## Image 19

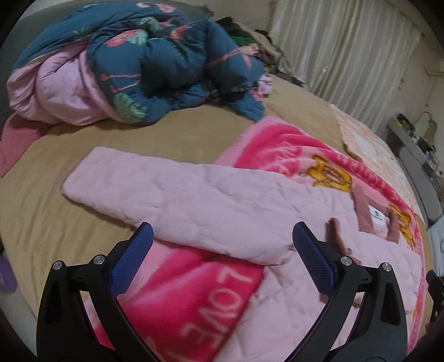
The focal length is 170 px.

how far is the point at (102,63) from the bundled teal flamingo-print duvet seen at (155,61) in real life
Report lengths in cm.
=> approximately 16.3 centimetres
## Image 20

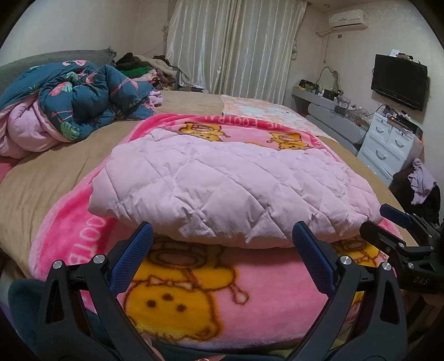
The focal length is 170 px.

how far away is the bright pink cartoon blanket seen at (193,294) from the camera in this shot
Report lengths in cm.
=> approximately 19.8 centimetres
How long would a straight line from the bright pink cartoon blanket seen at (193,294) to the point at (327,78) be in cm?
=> approximately 322.2 centimetres
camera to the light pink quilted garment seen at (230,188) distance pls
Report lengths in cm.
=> approximately 23.4 centimetres
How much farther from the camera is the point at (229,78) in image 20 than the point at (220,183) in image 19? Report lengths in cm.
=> 216.4 centimetres
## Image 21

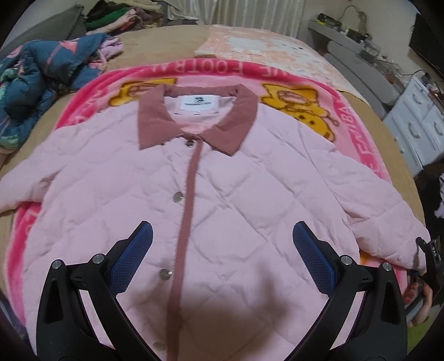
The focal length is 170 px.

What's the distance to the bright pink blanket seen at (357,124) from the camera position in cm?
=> approximately 37.0 centimetres
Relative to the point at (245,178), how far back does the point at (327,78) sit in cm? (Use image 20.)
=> approximately 186.4 centimetres
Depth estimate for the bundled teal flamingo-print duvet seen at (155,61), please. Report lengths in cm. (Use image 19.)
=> approximately 39.6 centimetres
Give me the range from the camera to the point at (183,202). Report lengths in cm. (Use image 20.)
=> approximately 21.4 centimetres
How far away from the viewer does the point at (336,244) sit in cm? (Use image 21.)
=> approximately 18.0 centimetres
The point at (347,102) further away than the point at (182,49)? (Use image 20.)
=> no
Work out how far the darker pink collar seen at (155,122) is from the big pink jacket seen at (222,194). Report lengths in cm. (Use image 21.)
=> approximately 17.3 centimetres
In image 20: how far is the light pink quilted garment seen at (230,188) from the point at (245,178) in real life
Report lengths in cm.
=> approximately 3.3 centimetres
